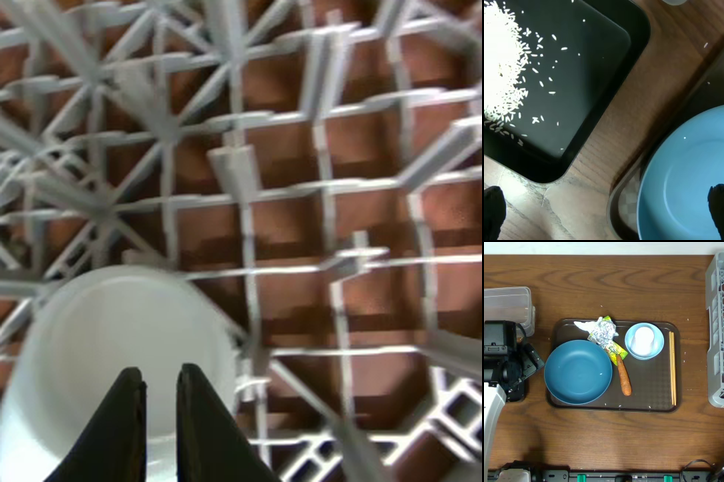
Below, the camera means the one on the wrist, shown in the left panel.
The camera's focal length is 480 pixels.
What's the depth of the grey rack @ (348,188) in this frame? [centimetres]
It's about 24.4 cm away.
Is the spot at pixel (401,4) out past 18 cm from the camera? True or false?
true
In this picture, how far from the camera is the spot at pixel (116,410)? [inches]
I'd estimate 2.8 in.
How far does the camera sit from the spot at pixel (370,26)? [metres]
Maybe 0.255 m.
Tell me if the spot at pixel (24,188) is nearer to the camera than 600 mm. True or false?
true
